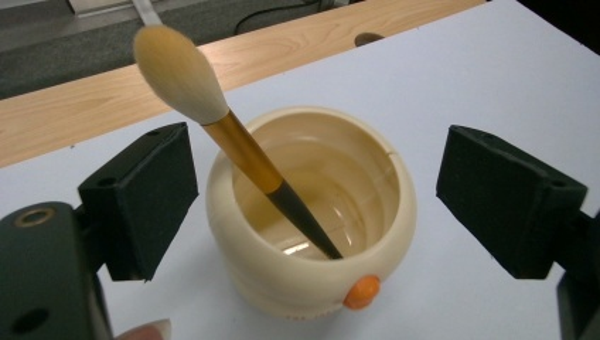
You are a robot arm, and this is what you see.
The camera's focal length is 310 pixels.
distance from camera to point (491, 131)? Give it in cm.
30.9 cm

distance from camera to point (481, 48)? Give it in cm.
38.2 cm

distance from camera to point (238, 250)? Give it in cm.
12.5 cm

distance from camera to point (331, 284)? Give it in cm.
12.1 cm

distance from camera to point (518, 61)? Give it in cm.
37.6 cm

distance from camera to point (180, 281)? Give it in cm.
20.2 cm

